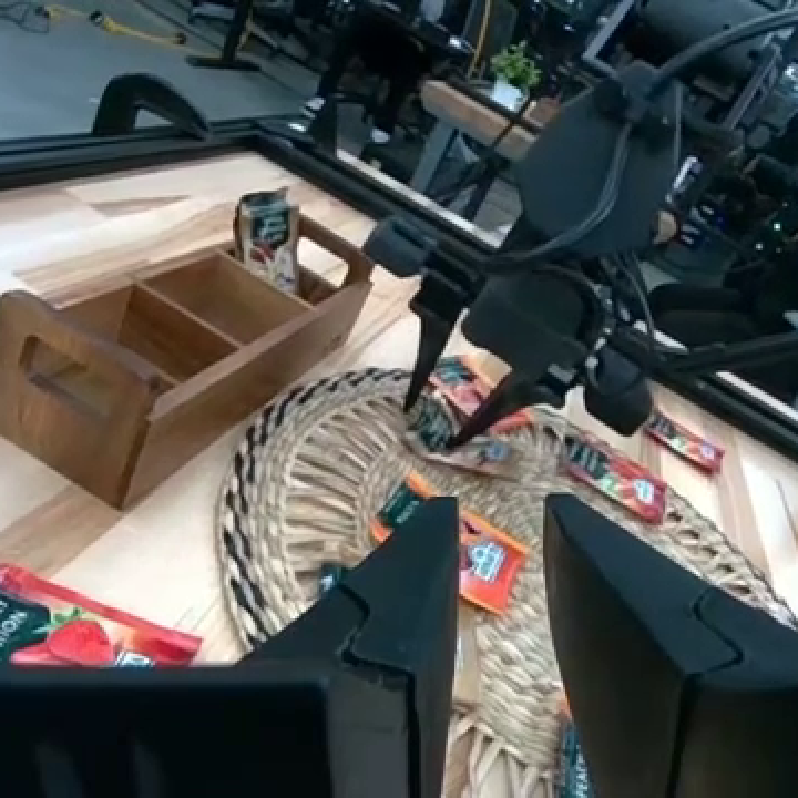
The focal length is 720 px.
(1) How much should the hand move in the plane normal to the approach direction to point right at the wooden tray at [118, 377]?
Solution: Left by 0.131 m, down by 0.026 m.
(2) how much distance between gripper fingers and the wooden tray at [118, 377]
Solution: About 0.206 m.
